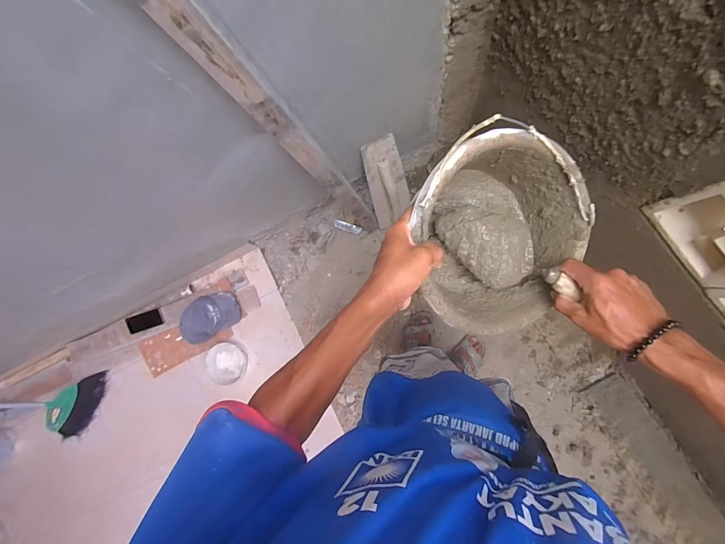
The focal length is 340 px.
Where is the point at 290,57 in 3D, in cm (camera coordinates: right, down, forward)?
(-12.7, -38.1, 59.7)

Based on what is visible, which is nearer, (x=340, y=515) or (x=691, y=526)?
(x=340, y=515)

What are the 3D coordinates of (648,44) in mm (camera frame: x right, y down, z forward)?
(418, -334, 477)

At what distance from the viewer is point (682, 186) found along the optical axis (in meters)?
0.575

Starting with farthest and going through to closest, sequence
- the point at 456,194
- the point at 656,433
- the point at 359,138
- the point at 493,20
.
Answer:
the point at 656,433, the point at 359,138, the point at 493,20, the point at 456,194

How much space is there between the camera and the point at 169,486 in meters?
0.283

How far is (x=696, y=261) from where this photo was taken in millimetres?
652

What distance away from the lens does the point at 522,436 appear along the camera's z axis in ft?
1.533

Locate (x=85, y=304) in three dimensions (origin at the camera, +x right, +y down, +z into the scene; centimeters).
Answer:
(-103.7, 12.0, 130.9)

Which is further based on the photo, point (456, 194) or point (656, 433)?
point (656, 433)

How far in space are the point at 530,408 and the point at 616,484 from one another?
1.141 feet

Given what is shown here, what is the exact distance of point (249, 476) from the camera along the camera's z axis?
0.285 metres

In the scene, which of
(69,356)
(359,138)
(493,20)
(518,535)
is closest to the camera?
(518,535)

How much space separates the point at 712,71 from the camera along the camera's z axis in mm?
422

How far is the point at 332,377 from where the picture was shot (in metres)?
0.377

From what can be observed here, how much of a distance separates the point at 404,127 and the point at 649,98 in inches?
24.15

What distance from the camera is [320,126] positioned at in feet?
2.559

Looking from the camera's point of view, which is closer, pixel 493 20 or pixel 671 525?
pixel 493 20

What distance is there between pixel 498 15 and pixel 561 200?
53.2 cm

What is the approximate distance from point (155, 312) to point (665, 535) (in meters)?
2.037

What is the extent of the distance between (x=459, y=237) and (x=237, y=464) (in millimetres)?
360

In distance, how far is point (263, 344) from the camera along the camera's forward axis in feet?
4.639

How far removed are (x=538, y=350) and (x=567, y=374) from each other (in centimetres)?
12.9
